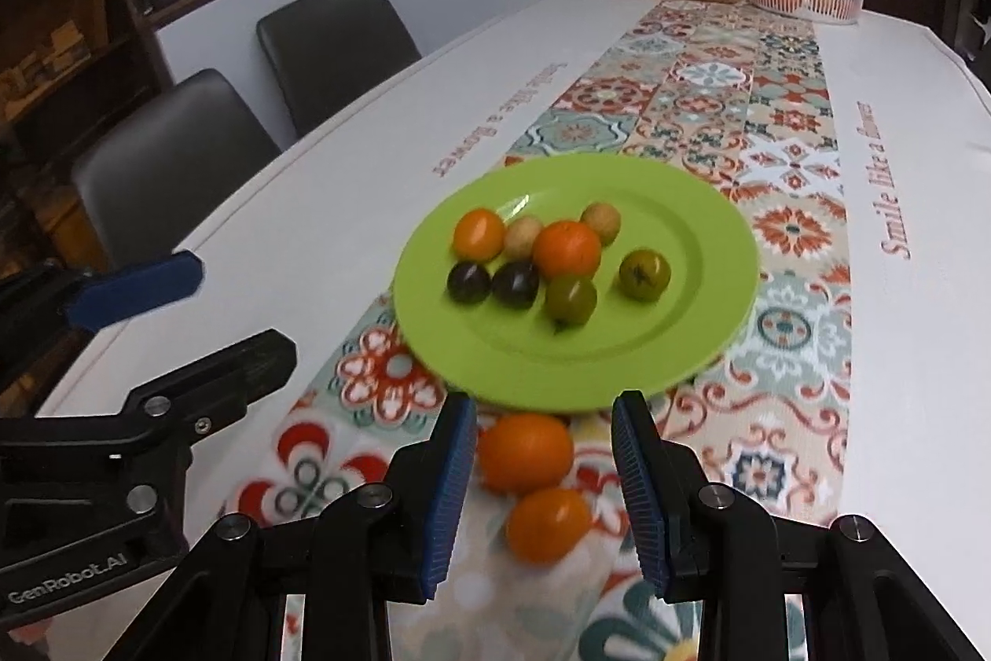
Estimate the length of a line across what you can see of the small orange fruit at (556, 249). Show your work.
Real size ≈ 3.9 cm
Opposite edges: (532, 251), (601, 246)
Size in pixels = √((601 − 532)² + (251 − 246)²) = 69 px
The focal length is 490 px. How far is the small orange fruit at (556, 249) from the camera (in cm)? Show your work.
Distance = focal length × real size / size in pixels = 490 × 3.9 / 69 = 27.7 cm
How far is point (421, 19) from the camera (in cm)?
128.0
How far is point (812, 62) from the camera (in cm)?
52.8
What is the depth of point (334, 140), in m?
0.52
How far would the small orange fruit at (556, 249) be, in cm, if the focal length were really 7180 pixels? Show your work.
Distance = focal length × real size / size in pixels = 7180 × 3.9 / 69 = 405.8 cm
